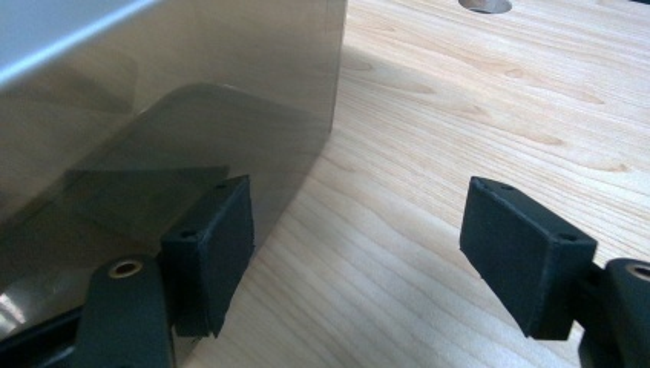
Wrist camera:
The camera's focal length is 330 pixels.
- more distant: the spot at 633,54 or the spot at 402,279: spot at 633,54
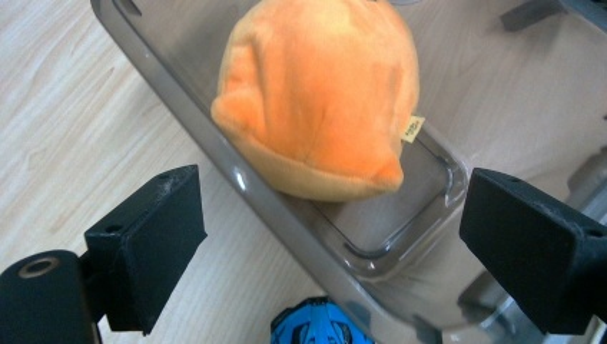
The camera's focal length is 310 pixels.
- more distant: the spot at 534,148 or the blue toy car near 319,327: spot at 534,148
